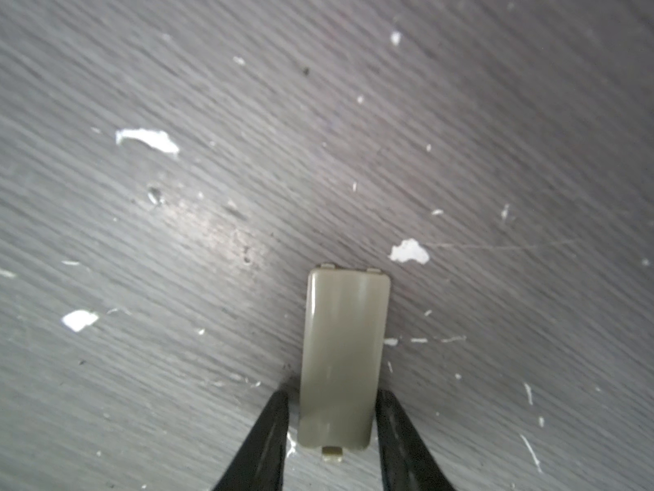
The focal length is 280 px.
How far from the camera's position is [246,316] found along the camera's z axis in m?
0.087

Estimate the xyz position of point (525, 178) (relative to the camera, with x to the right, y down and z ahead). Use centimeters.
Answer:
(5.3, -1.7, 7.1)

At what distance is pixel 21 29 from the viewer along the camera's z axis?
0.067 metres

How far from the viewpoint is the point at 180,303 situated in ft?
0.285

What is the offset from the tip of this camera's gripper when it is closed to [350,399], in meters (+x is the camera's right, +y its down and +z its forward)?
(0.006, -0.007, -0.009)

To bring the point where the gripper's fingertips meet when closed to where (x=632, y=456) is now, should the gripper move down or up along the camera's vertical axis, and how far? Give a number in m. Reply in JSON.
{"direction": "down", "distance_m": 0.021}

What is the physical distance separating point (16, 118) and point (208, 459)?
0.118m

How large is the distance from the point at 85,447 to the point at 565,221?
0.181 metres

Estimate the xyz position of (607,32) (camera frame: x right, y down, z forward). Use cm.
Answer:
(6.4, -4.6, 6.2)

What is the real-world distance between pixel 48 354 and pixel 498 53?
15.8 cm

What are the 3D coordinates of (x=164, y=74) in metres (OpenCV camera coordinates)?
(-0.040, -0.039, 0.069)

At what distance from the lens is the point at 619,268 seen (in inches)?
3.04

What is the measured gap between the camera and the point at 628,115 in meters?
0.066

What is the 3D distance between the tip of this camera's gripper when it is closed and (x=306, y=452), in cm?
2.6

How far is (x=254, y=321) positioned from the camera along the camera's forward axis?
0.288ft

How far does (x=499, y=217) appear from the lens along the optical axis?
75mm

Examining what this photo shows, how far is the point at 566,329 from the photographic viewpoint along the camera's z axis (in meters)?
0.084

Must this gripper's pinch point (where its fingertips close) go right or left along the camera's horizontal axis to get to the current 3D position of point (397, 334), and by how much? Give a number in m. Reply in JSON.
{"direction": "right", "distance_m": 0.021}

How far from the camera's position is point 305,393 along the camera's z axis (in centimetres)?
8.5

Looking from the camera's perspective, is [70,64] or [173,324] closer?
[70,64]

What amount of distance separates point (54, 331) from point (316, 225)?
0.304 ft

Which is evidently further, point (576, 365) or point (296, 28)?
point (576, 365)

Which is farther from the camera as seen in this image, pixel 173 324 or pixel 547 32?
pixel 173 324

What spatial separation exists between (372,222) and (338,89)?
3.3 centimetres

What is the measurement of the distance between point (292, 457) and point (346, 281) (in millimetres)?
73
